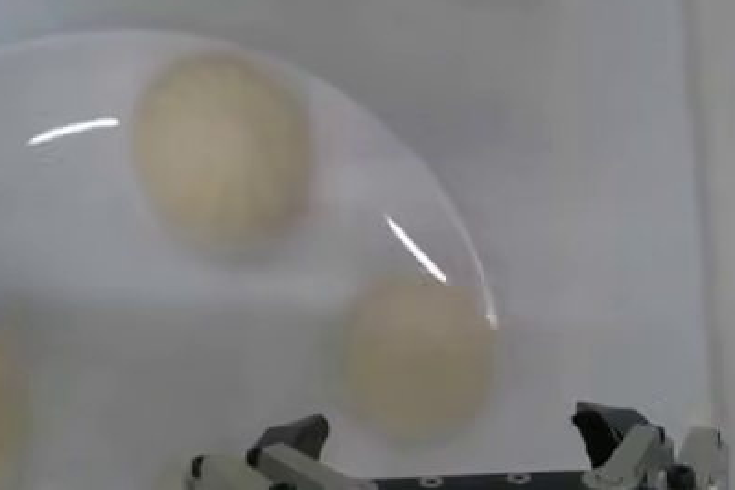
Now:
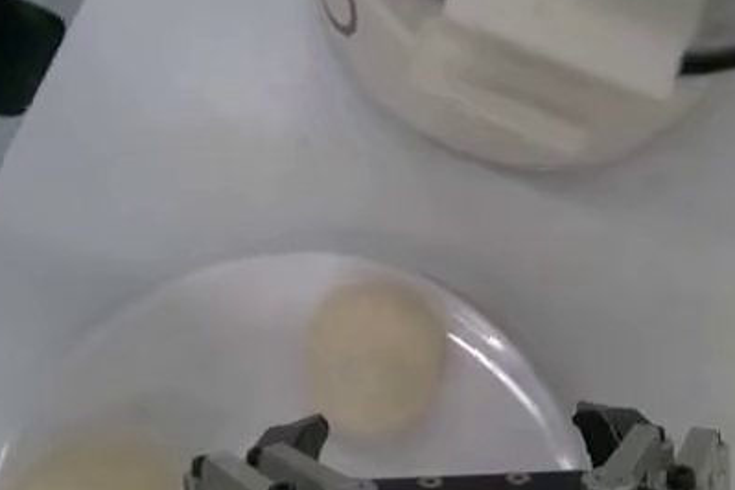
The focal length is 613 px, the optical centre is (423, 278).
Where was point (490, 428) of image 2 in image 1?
[375, 218]
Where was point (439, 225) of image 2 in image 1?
[264, 10]
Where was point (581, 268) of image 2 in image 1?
[425, 47]
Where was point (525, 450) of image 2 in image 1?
[416, 233]
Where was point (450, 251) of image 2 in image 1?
[284, 39]
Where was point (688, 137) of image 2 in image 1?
out of view
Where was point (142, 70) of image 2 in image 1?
out of view
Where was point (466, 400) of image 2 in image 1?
[343, 193]
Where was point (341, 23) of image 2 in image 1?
out of view
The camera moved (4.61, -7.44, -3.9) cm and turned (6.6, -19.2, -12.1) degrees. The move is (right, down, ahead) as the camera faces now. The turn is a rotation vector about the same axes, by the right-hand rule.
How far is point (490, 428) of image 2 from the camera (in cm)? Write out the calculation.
In image 1: (375, 218)
Lens distortion: small
Without the rotation = (375, 218) rotated by (-6.6, 19.2, 12.1) degrees = (589, 301)
Shift in y = 301 - 428 = -127 px
Pixels from centre = 301 - 278 = 23 px
Depth = (focal length × move down - pixels from centre × move ahead) / shift = (613 × (-7.44) - 23 × (-3.9)) / (-127) = (-4560.72 - (-89.7)) / (-127) = -4471.02 / (-127) = 35.2 cm
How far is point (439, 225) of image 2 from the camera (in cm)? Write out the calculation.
In image 1: (264, 10)
Lens distortion: small
Without the rotation = (264, 10) rotated by (-6.6, 19.2, 12.1) degrees = (523, 89)
Shift in y = 89 - 225 = -136 px
Pixels from centre = 89 - 278 = -189 px
Depth = (focal length × move down - pixels from centre × move ahead) / shift = (613 × (-7.44) - (-189) × (-3.9)) / (-136) = (-4560.72 - 737.1) / (-136) = -5297.82 / (-136) = 39.0 cm
